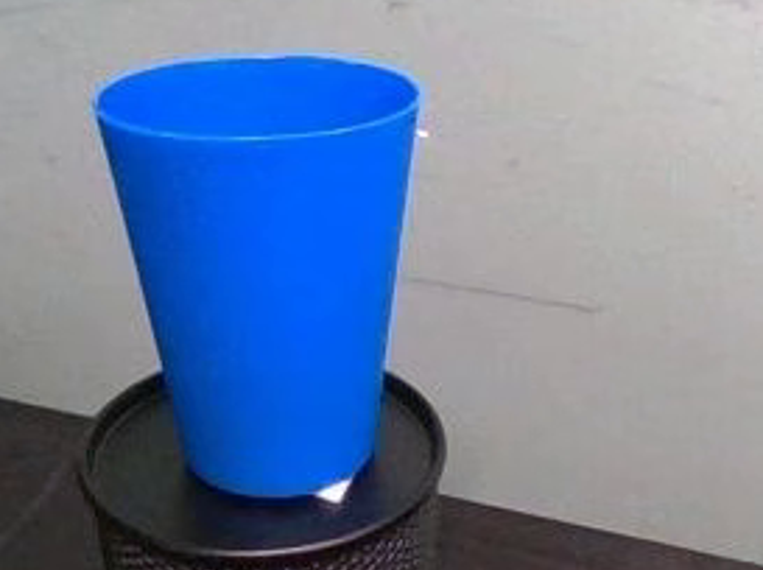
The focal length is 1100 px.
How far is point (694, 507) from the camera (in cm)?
68.4
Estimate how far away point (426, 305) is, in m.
0.677
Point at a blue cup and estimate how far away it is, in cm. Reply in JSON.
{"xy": [258, 169], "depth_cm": 18.9}
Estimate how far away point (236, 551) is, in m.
0.221
